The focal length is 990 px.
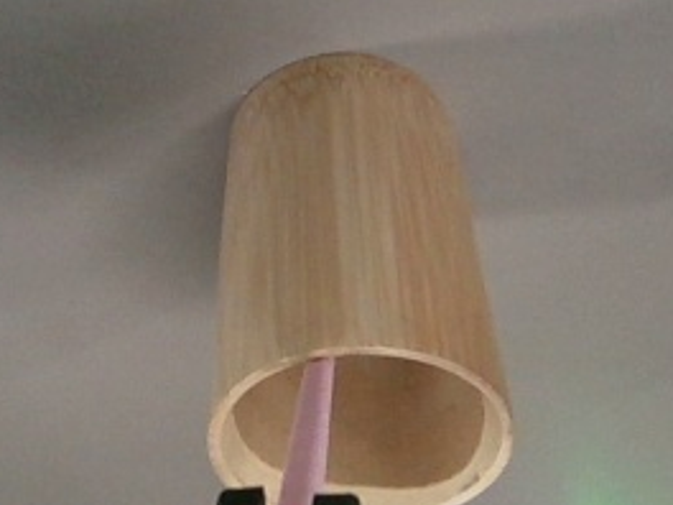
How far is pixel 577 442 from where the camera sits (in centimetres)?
49.1

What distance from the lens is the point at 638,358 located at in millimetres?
447

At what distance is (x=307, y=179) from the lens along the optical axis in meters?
0.283

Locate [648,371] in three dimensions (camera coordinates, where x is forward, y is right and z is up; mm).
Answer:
(453, 143, -54)

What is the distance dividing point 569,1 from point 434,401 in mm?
135

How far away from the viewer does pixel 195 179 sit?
0.360 metres

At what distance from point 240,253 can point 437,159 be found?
69 mm

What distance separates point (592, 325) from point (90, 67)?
23.8cm

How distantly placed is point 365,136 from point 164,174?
9.6 cm

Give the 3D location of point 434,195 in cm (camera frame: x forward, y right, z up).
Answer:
(28.9, 2.9, 1.7)

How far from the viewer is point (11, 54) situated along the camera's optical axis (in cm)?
31.9

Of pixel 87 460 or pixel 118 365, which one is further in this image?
pixel 87 460

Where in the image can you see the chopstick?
(304, 462)

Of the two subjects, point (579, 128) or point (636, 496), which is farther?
point (636, 496)

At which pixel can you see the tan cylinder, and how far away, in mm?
(355, 292), 248 mm

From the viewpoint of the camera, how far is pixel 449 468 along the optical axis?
289 mm

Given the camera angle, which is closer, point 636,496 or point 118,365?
point 118,365

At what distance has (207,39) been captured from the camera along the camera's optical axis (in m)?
0.318

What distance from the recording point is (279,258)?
0.868 ft
